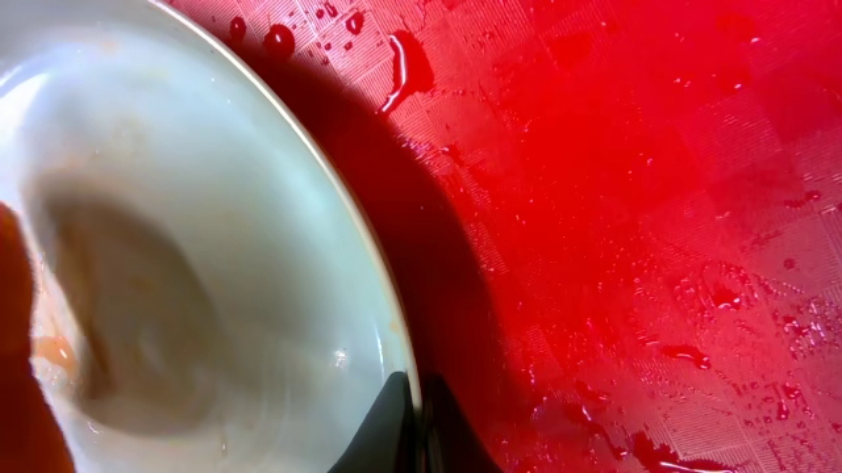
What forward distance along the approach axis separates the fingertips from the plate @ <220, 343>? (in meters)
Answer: 0.021 meters
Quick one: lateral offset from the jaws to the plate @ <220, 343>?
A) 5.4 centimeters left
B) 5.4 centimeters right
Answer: A)
